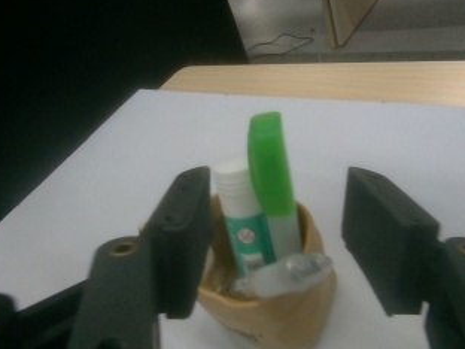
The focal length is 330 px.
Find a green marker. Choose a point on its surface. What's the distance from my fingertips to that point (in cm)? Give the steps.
Where the fingertips would meet: pixel (274, 189), depth ≈ 11.2 cm
Green marker: pixel (269, 170), depth ≈ 13.1 cm
Ahead = object depth - fingertip depth = 13.1 - 11.2 = 1.9 cm
Right of the fingertips ≈ -0.1 cm
Down from the fingertips ≈ -0.6 cm
Straight-line distance = √(ahead² + right² + down²) = √(1.9² + (-0.1)² + (-0.6)²) = 2.0 cm
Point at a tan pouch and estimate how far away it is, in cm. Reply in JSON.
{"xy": [280, 322], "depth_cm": 15.4}
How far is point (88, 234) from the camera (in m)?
0.332
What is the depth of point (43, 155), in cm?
91.2
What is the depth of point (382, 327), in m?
0.183
